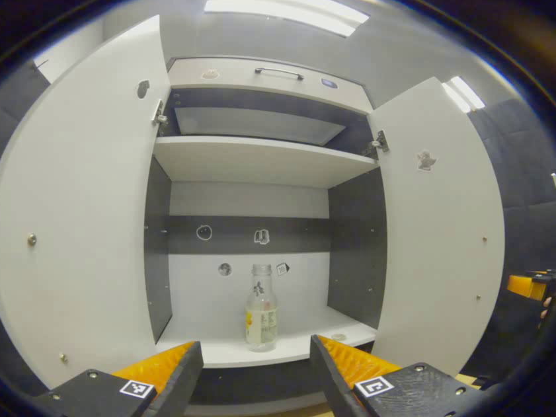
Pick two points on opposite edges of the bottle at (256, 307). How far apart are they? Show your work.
Actual size: about 6.1 cm
Edge pixels: (244, 308), (276, 307)
Size in the image = sqrt((276 - 244)^2 + (308 - 307)^2) = 32 px
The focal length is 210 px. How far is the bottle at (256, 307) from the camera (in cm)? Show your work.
Distance from the camera = focal length * actual size / size in the image = 210 * 6.1 / 32 = 40.0 cm
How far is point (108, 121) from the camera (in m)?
0.155
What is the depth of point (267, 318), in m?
0.376
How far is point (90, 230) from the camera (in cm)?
16.3
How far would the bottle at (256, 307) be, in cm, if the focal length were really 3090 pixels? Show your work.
Distance from the camera = focal length * actual size / size in the image = 3090 * 6.1 / 32 = 589.0 cm
